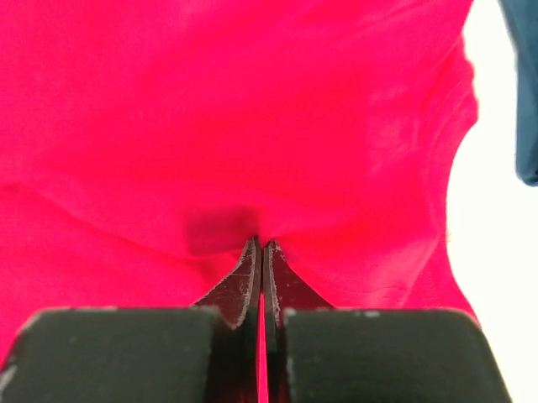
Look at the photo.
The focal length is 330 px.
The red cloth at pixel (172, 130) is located 7 cm from the end effector's fingertips.
